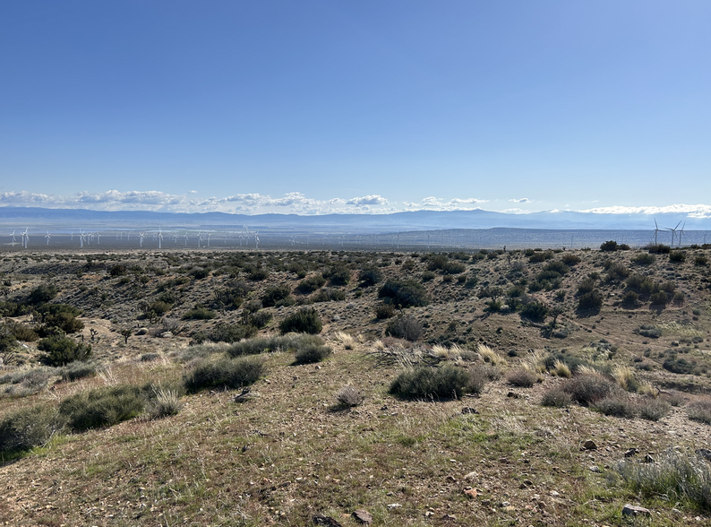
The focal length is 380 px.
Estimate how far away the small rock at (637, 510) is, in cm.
414.5
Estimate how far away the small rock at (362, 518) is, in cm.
443.0
